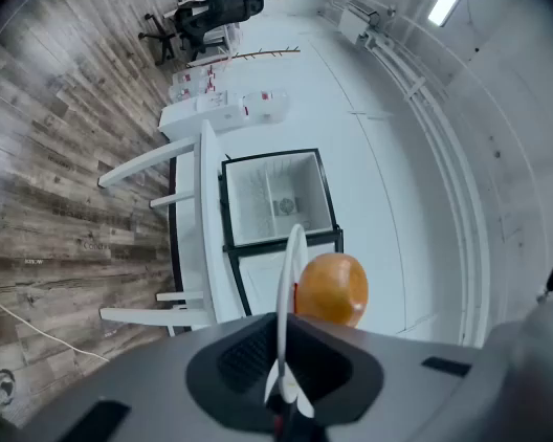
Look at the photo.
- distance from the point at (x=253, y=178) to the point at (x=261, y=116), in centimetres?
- Around 108.0 centimetres, point to point.
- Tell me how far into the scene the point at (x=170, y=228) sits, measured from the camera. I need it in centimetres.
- It's about 132.5 centimetres away.
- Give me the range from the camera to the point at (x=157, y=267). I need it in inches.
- I'd estimate 42.0 inches.
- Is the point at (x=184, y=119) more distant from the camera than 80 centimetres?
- Yep.
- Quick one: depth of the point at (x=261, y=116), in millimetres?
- The camera is 1511 millimetres from the point at (x=261, y=116).
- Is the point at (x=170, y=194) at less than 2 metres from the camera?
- Yep.
